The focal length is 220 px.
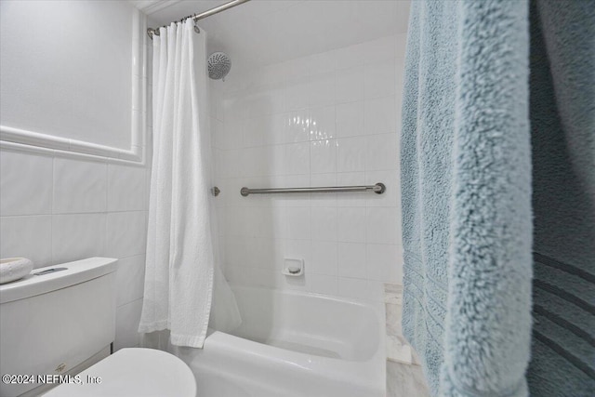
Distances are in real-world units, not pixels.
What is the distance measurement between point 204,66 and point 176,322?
124 cm

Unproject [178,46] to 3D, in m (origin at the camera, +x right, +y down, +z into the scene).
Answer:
(-0.57, -0.74, 1.08)

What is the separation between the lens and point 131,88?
1087mm

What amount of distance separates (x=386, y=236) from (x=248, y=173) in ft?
3.43

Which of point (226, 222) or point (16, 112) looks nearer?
point (16, 112)

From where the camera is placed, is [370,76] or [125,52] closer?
[125,52]

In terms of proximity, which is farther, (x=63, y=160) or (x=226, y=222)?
(x=226, y=222)

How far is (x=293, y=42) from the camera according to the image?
1.39 m

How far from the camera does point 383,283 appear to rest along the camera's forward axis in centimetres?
133

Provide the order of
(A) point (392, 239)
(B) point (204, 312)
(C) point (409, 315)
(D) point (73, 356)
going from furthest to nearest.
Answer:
(A) point (392, 239), (B) point (204, 312), (D) point (73, 356), (C) point (409, 315)

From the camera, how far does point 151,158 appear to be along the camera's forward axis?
115 cm

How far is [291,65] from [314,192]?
0.91 meters

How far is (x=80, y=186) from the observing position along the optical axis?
87 cm

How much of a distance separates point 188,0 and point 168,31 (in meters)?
0.17

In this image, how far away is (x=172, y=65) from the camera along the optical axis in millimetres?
1084

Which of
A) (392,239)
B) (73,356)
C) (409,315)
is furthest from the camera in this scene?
(392,239)

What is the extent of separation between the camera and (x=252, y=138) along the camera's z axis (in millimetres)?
1656

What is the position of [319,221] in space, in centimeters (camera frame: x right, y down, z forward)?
(15, 15, 149)

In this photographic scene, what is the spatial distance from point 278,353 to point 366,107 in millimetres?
1373

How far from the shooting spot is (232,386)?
876 mm

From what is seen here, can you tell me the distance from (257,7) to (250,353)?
5.21 feet

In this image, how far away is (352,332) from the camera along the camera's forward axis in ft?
4.30

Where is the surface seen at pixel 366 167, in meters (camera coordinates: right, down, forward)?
(0.43, -0.19, 1.38)
